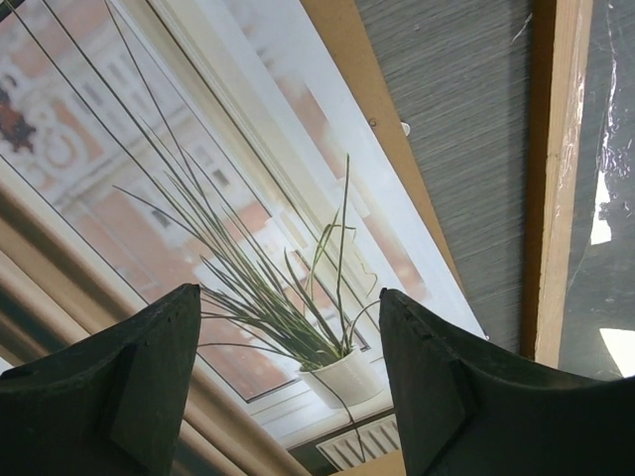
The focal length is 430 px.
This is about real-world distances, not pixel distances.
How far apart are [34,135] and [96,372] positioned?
0.186 metres

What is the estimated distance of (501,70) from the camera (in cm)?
20.8

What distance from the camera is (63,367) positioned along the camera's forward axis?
0.074m

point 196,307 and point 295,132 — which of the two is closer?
point 196,307

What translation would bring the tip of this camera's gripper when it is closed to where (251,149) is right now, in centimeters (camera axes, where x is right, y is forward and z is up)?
(-2.3, 6.6, 6.4)

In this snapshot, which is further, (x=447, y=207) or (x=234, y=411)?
(x=234, y=411)

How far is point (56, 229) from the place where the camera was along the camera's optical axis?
0.231 metres

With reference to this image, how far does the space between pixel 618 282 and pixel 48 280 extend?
0.348 meters

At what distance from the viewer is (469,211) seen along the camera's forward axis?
243 millimetres

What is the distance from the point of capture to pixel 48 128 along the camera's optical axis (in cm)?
20.5

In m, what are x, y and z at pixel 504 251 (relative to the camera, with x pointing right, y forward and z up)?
(0.110, 0.257, -0.008)

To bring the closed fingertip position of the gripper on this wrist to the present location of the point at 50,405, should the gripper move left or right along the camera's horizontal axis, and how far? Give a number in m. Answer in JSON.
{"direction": "left", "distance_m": 0.027}

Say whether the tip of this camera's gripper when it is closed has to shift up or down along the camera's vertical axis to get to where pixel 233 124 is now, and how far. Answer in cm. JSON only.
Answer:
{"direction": "up", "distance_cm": 7.5}

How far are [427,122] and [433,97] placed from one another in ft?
0.040

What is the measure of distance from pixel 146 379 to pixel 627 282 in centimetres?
29.1

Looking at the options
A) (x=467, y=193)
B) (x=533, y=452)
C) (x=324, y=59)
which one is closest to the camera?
(x=533, y=452)

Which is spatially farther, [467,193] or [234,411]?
[234,411]

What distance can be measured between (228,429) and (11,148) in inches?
9.34

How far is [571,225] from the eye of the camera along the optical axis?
0.817ft

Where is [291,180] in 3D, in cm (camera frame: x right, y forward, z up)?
(-1.4, 22.5, 3.0)

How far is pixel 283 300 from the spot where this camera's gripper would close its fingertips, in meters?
0.115

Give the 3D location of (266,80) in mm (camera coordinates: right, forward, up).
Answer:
(-24, 201, 74)

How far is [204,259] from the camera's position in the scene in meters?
0.245

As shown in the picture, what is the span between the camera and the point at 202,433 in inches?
12.56

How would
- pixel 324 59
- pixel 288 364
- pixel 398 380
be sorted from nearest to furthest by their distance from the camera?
pixel 398 380 → pixel 324 59 → pixel 288 364

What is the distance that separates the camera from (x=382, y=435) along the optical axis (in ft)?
1.074

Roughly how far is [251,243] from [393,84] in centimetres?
11.1
